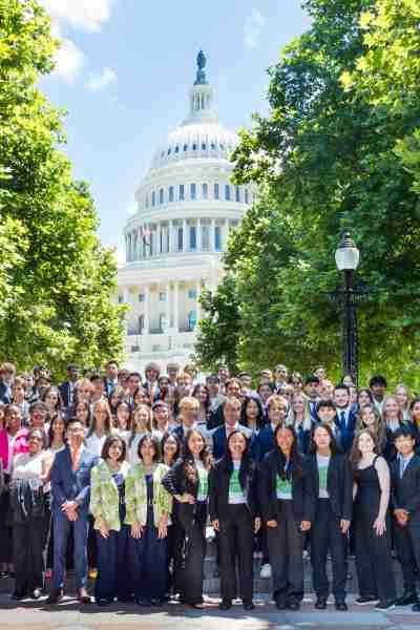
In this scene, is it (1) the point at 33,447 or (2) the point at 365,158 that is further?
(2) the point at 365,158

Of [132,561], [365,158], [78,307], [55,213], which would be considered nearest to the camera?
[132,561]

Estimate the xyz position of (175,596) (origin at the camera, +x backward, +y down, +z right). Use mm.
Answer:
(-9531, 3359, -407)

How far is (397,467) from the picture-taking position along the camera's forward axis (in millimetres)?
9406

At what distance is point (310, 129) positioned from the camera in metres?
22.7

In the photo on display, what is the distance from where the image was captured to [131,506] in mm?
9266

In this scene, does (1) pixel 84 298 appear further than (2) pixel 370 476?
Yes

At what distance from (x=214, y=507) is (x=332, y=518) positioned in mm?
1366

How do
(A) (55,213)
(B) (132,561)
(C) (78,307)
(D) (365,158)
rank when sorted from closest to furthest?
(B) (132,561), (D) (365,158), (A) (55,213), (C) (78,307)

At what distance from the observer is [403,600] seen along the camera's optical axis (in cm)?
911

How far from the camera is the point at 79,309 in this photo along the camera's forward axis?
32.5 m

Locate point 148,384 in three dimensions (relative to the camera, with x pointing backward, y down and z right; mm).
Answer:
(-14797, 1292, -1136)

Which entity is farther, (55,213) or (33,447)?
(55,213)

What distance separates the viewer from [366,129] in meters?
21.5

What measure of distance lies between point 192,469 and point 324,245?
45.3 feet

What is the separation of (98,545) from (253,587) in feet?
6.50

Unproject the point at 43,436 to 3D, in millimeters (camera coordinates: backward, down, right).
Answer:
(-10039, 1522, -2089)

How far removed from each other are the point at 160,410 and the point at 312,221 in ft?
49.9

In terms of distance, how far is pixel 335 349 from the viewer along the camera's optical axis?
100 ft

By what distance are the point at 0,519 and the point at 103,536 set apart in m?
1.60

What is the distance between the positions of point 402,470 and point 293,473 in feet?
4.22

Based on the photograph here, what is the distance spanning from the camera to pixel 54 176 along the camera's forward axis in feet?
77.0

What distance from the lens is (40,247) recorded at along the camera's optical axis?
78.3 feet
